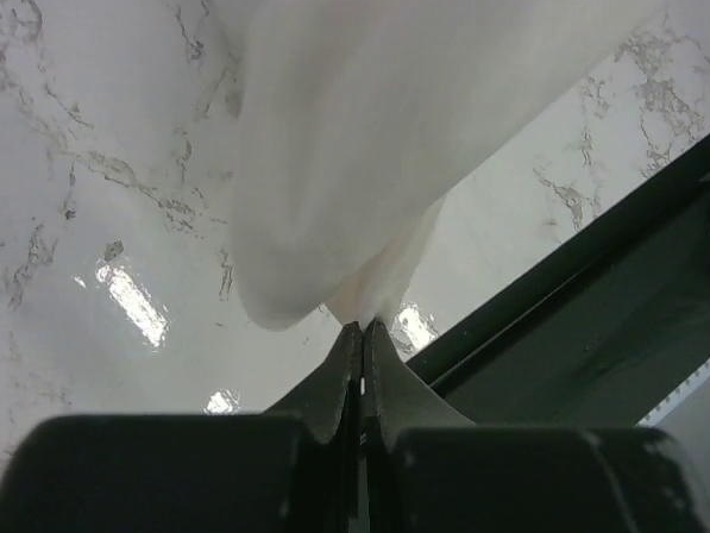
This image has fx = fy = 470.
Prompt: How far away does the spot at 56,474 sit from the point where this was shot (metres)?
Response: The depth is 0.032 metres.

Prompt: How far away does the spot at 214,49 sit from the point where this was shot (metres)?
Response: The depth is 0.229 metres.

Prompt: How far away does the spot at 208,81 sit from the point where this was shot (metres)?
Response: The depth is 0.229 metres.

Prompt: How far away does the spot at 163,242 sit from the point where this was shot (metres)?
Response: The depth is 0.231 metres.

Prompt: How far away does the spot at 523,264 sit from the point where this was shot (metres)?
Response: The depth is 0.292 metres.

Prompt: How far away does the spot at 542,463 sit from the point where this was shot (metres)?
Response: The depth is 0.031 metres.

